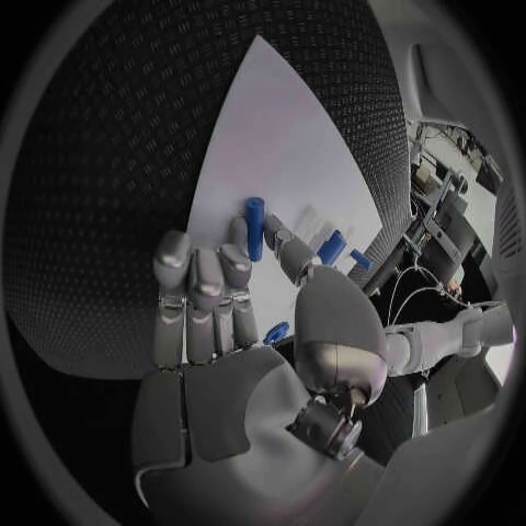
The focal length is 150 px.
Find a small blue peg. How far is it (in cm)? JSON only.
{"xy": [255, 228], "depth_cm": 12.9}
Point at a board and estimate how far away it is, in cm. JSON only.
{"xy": [275, 133], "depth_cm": 9.2}
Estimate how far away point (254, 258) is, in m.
0.152
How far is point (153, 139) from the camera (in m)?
0.066
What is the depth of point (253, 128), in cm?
8.4
